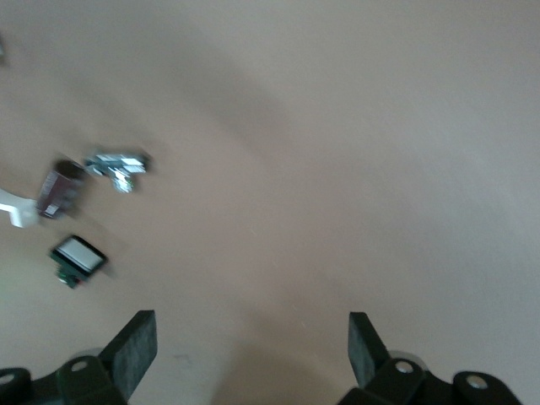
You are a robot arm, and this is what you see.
Input: Tell me the along-axis distance from the gripper's tips to the dark cylinder at (61,189). Use cm. Use a full sentence.
Output: In the gripper's forward direction, the gap from the tips to the dark cylinder at (61,189) measures 16.9cm.
Input: Does the dark cylinder at (61,189) lie on the left-hand or right-hand side of the gripper? Use a full sentence.
Output: To bring the tool in line with the dark cylinder at (61,189), nudge it left.
Input: in my own camera frame should I move up or down so I'm pointing straight at the dark cylinder at (61,189)
Use a full sentence.
Output: In the wrist camera image, pointing straight at the dark cylinder at (61,189) requires the gripper to move up.
